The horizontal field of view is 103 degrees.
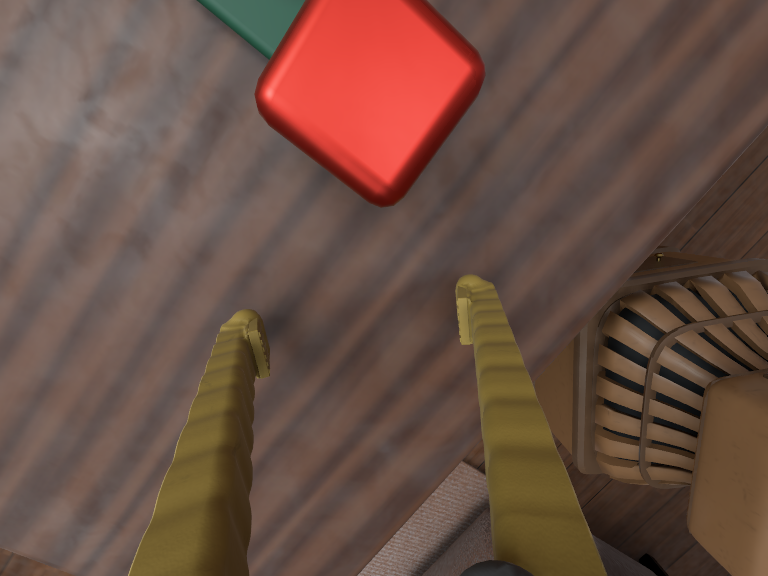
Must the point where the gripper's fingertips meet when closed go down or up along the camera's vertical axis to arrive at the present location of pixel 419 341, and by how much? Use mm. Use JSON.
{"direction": "down", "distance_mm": 23}

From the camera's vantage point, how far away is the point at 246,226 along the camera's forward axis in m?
0.225

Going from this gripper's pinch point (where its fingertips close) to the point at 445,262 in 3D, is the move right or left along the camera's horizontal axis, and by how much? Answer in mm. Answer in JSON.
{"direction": "right", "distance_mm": 65}

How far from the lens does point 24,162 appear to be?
204mm

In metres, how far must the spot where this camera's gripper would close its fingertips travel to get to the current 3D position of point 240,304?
0.096

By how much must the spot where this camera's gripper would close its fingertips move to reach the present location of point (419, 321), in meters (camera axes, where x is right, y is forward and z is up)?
(0.046, 0.021, -0.006)

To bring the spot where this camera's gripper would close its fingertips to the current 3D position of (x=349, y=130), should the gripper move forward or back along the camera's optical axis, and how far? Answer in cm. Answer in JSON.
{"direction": "back", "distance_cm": 10.3}

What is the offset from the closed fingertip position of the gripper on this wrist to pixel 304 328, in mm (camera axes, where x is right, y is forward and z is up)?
(-48, 15, -11)

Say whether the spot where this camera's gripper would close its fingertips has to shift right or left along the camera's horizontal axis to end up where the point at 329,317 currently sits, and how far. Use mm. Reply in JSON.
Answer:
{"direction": "left", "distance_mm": 28}

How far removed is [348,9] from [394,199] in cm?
7.3

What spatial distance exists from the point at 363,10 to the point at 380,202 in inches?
2.85

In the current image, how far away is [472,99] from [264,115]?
0.298 feet

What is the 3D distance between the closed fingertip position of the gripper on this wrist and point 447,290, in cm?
7.2

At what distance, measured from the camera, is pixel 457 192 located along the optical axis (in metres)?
0.230

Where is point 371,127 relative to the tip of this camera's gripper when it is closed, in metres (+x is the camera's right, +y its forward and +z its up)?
(0.011, -0.102, 0.089)

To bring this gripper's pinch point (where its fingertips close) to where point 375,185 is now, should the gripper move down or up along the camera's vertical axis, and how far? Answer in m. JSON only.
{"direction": "up", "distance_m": 0.067}

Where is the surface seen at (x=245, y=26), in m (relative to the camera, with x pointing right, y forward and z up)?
(-0.083, 0.185, 0.158)

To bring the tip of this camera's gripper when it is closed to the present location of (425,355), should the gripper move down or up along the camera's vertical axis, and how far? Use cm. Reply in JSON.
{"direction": "down", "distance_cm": 3.6}

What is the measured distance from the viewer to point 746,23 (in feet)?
0.707

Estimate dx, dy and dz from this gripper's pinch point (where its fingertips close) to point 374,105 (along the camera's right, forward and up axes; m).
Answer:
(0.012, -0.104, 0.098)
